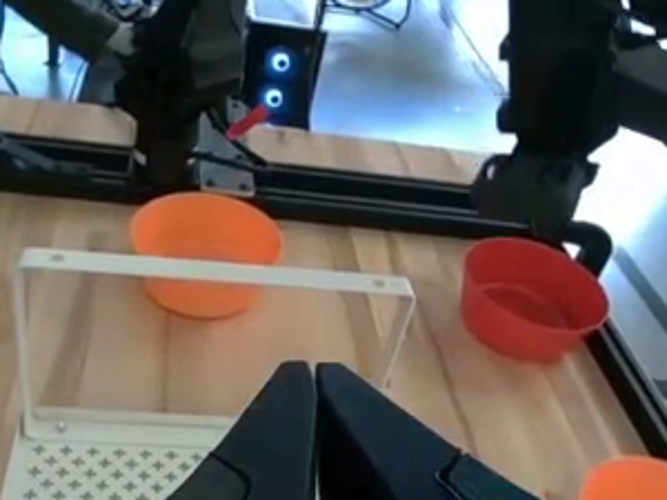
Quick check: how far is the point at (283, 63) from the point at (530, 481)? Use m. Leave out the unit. 1.762
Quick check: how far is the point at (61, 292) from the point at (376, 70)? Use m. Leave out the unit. 3.077
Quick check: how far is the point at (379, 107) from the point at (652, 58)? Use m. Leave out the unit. 2.728
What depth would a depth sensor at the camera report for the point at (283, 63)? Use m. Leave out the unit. 2.090
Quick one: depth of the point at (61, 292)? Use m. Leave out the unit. 0.533
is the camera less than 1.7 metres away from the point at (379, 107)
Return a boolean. False
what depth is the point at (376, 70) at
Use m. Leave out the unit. 3.458
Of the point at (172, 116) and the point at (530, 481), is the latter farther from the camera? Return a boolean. False
